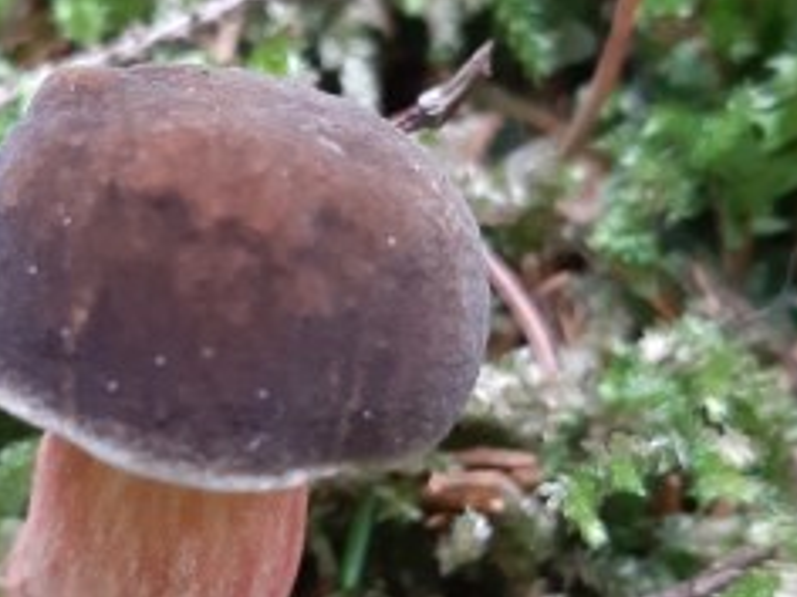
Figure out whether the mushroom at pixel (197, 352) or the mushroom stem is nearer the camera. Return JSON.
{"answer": "mushroom"}
